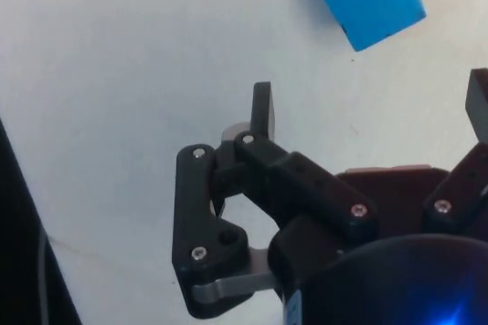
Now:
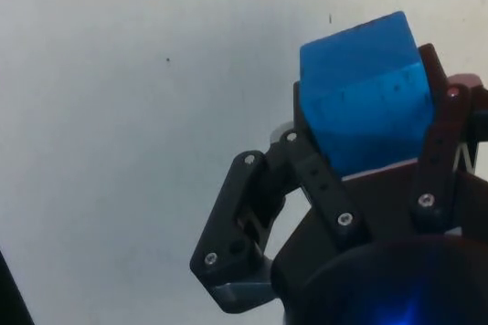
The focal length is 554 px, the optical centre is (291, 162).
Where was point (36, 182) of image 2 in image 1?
[32, 19]
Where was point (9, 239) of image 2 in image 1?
[4, 86]
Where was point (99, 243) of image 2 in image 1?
[98, 97]
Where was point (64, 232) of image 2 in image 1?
[61, 81]
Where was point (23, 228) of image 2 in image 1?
[18, 74]
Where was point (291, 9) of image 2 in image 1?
out of view
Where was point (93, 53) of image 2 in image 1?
out of view
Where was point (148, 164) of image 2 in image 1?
[153, 6]
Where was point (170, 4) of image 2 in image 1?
out of view
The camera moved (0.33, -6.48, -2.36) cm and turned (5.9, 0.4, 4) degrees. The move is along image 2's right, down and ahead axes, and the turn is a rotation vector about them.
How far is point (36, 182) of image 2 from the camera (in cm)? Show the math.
Match in image 1: (32, 19)
Lens distortion: small
Without the rotation = (32, 19) rotated by (-5.9, -0.4, -4) degrees = (25, 96)
Disparity in y = 96 - 182 = -86 px
Pixels from centre = 96 - 162 = -66 px
Depth = (focal length × move down - pixels from centre × move ahead) / disparity = (554 × (-6.48) - (-66) × (-2.36)) / (-86) = (-3589.92 - 155.76) / (-86) = -3745.68 / (-86) = 43.6 cm
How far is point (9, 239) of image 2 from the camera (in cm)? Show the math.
Match in image 1: (4, 86)
Lens distortion: small
Without the rotation = (4, 86) rotated by (-5.9, -0.4, -4) degrees = (-2, 163)
Disparity in y = 163 - 239 = -76 px
Pixels from centre = 163 - 162 = 1 px
Depth = (focal length × move down - pixels from centre × move ahead) / disparity = (554 × (-6.48) - 1 × (-2.36)) / (-76) = (-3589.92 - (-2.36)) / (-76) = -3587.56 / (-76) = 47.2 cm
